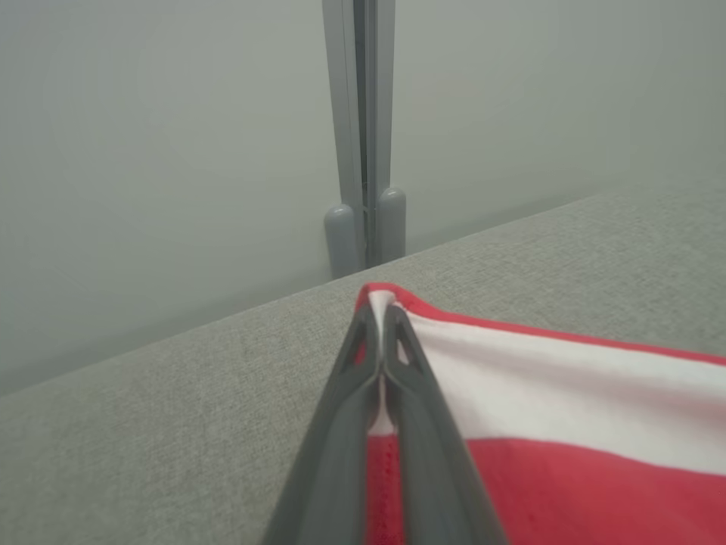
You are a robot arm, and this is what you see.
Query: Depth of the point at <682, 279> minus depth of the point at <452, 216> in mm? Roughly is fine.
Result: about -377mm
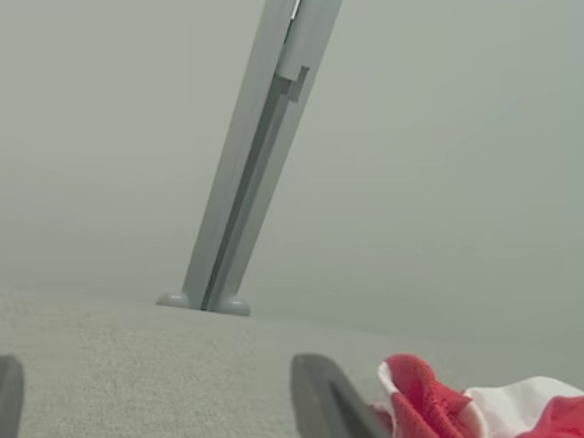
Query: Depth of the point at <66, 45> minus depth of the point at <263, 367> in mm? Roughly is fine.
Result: about 217mm
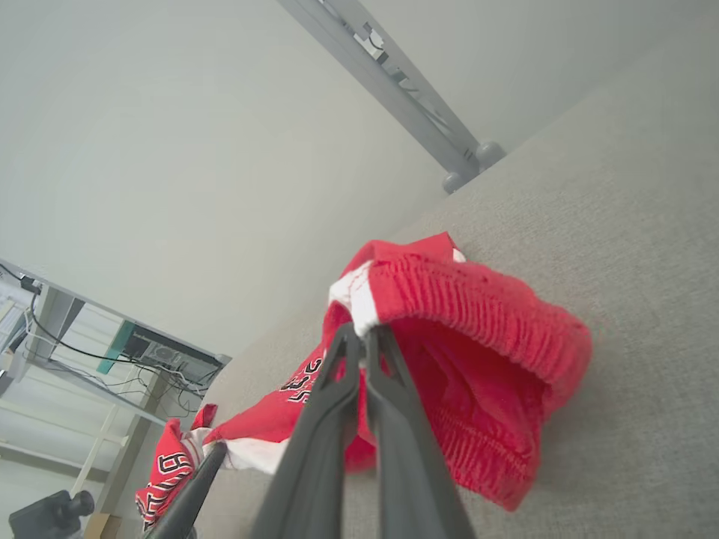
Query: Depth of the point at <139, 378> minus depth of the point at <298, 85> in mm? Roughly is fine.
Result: about 1097mm
